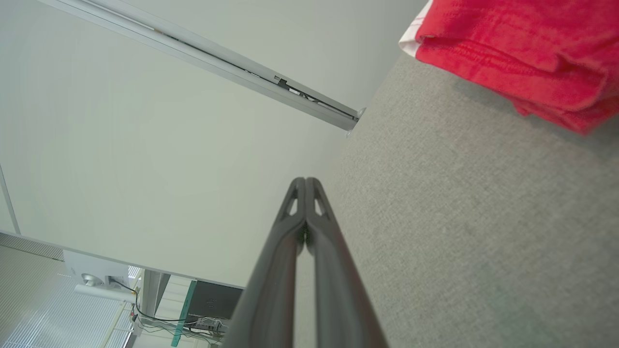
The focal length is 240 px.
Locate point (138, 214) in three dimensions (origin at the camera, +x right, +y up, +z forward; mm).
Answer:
(-644, -167, 887)

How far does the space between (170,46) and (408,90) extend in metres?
0.590

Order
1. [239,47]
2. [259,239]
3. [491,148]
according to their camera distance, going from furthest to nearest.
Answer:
[259,239] → [239,47] → [491,148]

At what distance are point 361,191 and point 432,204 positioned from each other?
0.106 meters

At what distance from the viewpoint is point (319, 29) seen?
57.5 centimetres

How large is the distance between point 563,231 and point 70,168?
113.9 centimetres

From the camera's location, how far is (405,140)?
0.243 m

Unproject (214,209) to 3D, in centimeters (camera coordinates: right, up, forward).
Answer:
(-34.4, -14.1, 87.8)

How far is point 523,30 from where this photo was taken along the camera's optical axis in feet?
0.362

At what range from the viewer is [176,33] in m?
0.569

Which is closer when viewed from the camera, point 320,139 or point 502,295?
point 502,295

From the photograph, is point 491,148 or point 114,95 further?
point 114,95

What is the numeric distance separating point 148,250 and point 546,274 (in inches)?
48.53

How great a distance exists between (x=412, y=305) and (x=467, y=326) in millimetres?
41

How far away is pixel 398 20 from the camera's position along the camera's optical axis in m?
0.563

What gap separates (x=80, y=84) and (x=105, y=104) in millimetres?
75

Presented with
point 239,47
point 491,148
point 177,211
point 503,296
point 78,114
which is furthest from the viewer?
point 177,211

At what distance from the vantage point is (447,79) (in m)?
0.219

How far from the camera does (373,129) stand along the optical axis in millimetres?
324

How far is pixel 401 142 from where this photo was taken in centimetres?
24.8

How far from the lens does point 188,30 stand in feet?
1.861

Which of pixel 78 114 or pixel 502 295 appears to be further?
pixel 78 114

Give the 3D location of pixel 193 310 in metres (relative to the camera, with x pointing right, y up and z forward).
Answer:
(-0.851, -1.041, 1.738)
